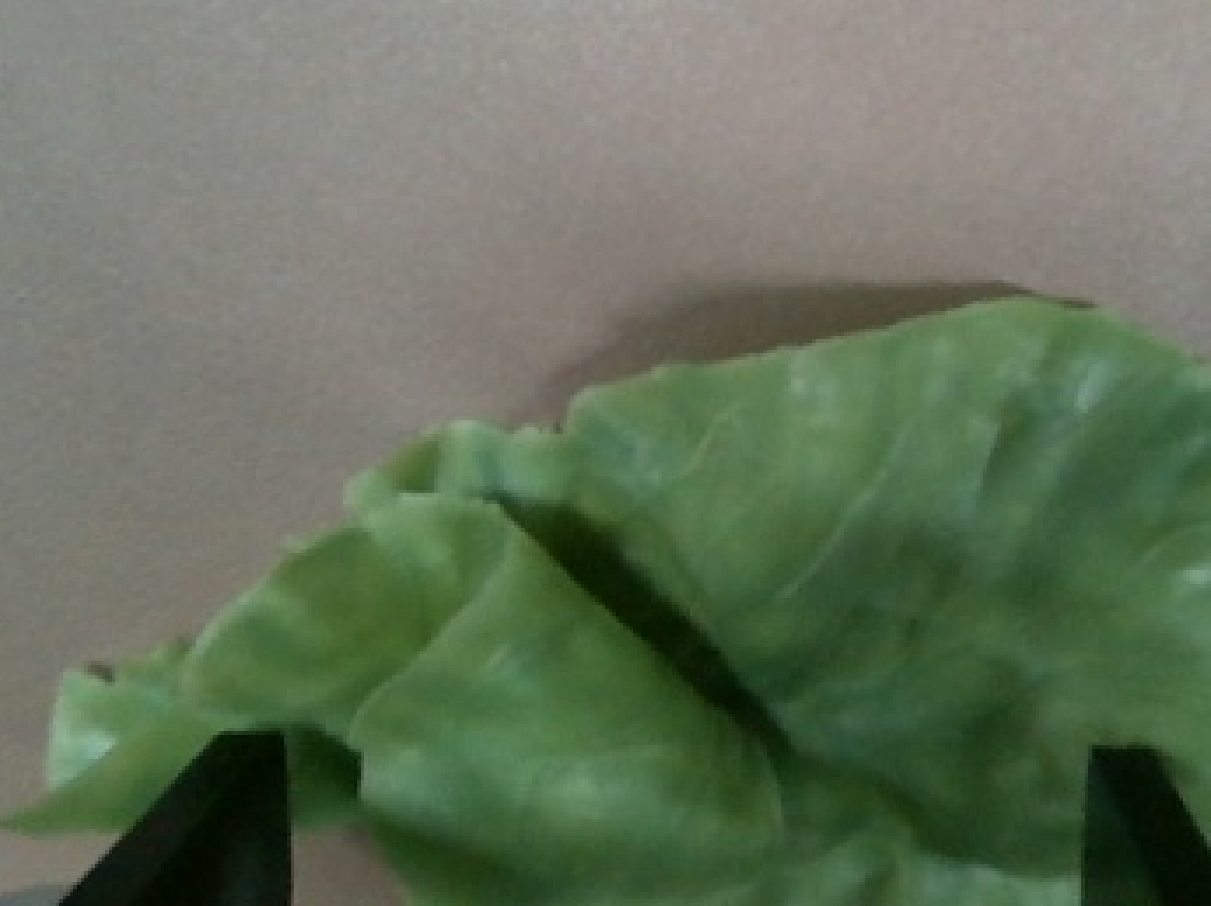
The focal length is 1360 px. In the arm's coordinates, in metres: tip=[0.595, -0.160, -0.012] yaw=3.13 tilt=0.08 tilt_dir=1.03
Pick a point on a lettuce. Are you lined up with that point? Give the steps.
Lettuce: pixel (705, 687)
Going straight down, the gripper lands at: (688, 811)
Offset right in the image: about 0.004 m
Offset up in the image: about 0.024 m
Image right, in the arm's axes = (cos(yaw), sin(yaw)) = (cos(3.13), sin(3.13)) = (-1.000, 0.012)
Image up, in the arm's axes = (-sin(yaw), cos(yaw)) = (-0.012, -1.000)
Move = offset right * image right + offset up * image up = 0.004 * (-1.000, 0.012) + 0.024 * (-0.012, -1.000) = (-0.004, -0.024) m
Goal = tip + move = (0.595, -0.160) + (-0.004, -0.024) = (0.591, -0.184) m
Distance to move = sqrt((-0.004)^2 + (-0.024)^2) = 0.024 m
Lined up (within 0.02 m)? 0.024 >= 0.02, so no
